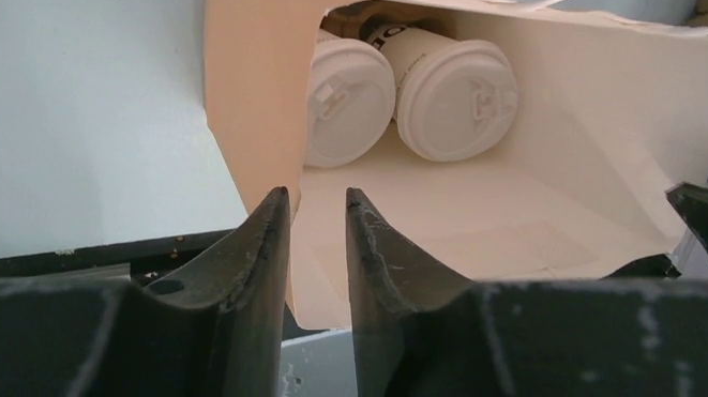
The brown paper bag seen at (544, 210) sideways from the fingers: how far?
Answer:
right by 14.4 centimetres
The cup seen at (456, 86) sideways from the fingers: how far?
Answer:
right by 9.3 centimetres
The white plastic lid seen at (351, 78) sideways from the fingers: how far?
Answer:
right by 2.1 centimetres
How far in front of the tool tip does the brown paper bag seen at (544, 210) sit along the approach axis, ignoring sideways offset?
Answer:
7.1 centimetres
